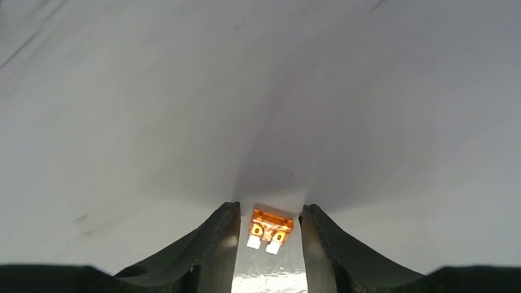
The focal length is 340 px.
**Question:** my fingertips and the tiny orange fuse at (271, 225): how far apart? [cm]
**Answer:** 0.8 cm

